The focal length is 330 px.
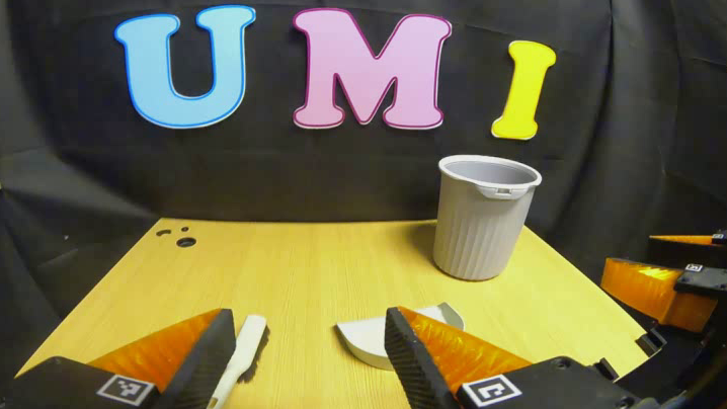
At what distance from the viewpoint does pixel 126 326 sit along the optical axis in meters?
0.463

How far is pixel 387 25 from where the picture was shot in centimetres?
59.5

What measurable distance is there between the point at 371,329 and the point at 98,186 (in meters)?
0.806

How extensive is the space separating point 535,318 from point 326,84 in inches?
28.14

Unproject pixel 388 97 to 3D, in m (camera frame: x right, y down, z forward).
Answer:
(0.063, -0.274, 0.704)

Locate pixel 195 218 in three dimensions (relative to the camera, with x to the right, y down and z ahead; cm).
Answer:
(-45.8, 5.3, 80.9)

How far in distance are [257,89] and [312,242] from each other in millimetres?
466

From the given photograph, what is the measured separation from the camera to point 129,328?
0.461 metres

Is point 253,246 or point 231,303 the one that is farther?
point 253,246

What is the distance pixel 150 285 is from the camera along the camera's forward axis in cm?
59.6

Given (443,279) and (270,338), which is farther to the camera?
(443,279)

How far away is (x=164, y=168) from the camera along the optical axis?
69.4 centimetres

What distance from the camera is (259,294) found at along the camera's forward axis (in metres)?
0.637

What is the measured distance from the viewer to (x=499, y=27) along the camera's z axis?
2.056 ft

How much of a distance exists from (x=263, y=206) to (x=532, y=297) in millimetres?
707

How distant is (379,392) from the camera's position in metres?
0.426

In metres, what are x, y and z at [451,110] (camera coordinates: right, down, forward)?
(0.219, -0.247, 0.734)

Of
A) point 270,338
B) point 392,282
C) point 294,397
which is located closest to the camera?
point 294,397

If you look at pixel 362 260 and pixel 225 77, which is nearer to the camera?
pixel 225 77

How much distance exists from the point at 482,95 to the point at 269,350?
2.539 ft

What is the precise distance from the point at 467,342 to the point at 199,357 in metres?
0.108

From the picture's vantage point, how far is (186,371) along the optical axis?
90mm

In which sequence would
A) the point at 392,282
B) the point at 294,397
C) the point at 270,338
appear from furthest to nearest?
the point at 392,282
the point at 270,338
the point at 294,397
